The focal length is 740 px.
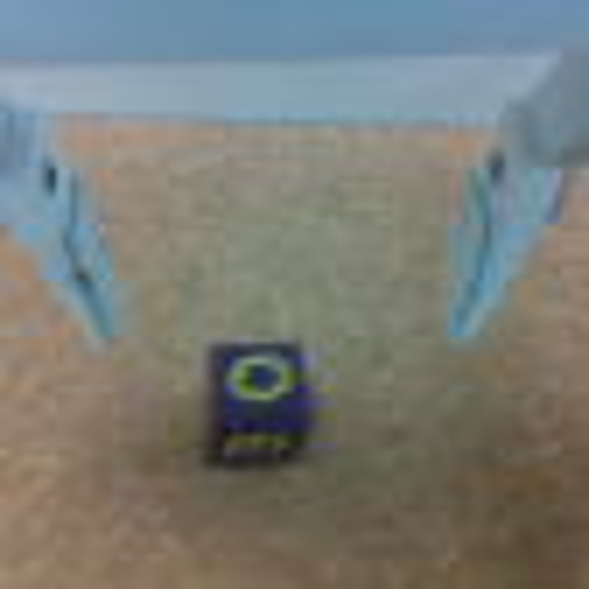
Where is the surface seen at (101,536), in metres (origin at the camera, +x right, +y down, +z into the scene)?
(-0.070, 0.085, 0.262)

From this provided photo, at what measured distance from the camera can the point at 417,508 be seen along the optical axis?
287mm

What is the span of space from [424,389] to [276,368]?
0.258 ft

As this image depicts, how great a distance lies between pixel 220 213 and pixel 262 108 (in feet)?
0.279

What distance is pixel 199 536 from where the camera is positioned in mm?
267

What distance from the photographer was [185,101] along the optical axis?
0.411 m

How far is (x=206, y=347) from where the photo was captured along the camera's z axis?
1.047 feet

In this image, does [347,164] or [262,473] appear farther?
[347,164]

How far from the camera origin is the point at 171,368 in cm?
30.9

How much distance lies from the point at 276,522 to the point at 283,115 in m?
0.241

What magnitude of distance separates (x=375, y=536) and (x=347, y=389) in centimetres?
6.4

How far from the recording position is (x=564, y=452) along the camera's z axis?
31.6cm

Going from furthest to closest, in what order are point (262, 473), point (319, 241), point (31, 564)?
point (319, 241)
point (262, 473)
point (31, 564)

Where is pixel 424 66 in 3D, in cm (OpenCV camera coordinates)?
(7.0, -13.1, 42.2)

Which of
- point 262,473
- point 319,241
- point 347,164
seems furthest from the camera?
point 347,164

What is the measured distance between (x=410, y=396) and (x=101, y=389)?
12.9 centimetres

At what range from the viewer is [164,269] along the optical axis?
34.1 centimetres

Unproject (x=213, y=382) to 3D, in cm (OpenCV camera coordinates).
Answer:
(-3.2, 3.2, 27.2)

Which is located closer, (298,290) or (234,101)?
(298,290)

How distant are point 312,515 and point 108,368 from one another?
0.334 feet

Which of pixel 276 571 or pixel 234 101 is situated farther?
pixel 234 101

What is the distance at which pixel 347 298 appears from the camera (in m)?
0.349

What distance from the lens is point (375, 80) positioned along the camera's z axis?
1.390ft
